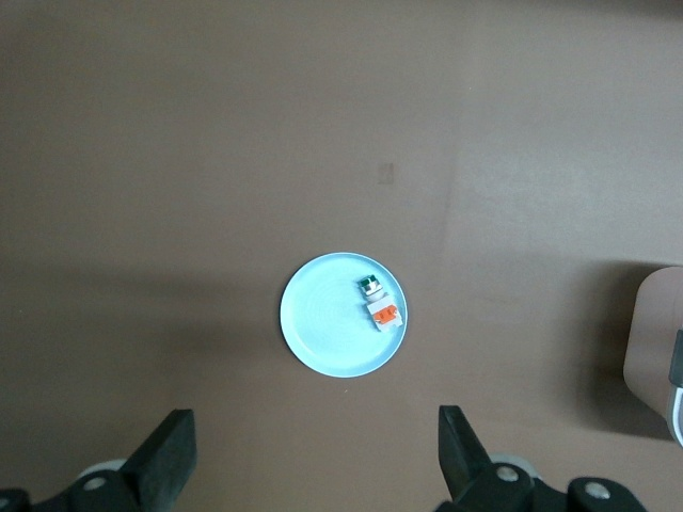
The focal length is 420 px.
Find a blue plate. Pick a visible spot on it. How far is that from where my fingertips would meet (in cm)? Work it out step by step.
Where the fingertips would meet: pixel (319, 416), depth: about 16.4 cm
Blue plate: pixel (344, 313), depth: about 61.4 cm
Ahead = object depth - fingertip depth = 61.4 - 16.4 = 45.0 cm
Right of the fingertips: about 0.8 cm
Down from the fingertips: about 1.6 cm
Distance = sqrt(ahead^2 + right^2 + down^2) = sqrt(45.0^2 + 0.8^2 + 1.6^2) = 45.0 cm
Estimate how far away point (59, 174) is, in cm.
61.8
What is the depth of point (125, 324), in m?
0.632
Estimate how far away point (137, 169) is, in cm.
61.1
